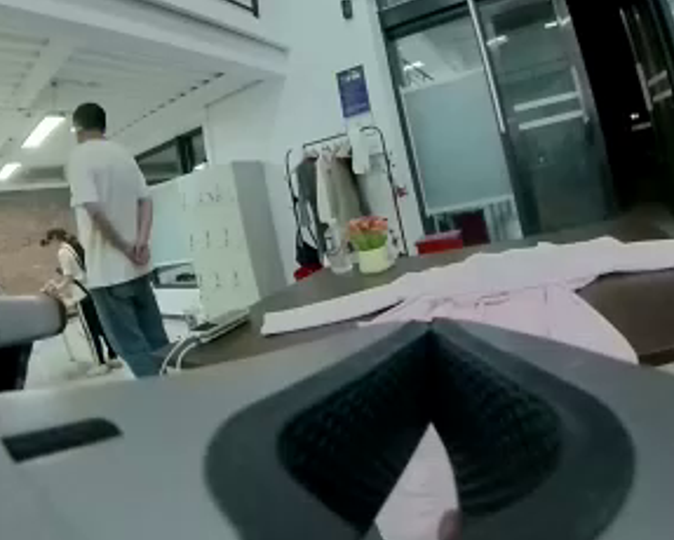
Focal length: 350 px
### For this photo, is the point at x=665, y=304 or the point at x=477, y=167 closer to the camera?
the point at x=665, y=304

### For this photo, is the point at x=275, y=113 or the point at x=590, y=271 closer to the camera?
the point at x=590, y=271

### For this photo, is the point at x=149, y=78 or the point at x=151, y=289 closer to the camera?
the point at x=151, y=289

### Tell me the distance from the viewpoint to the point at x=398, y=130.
3.03 metres

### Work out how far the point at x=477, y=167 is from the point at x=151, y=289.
2.66 metres

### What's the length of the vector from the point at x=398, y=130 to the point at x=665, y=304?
2.94 metres

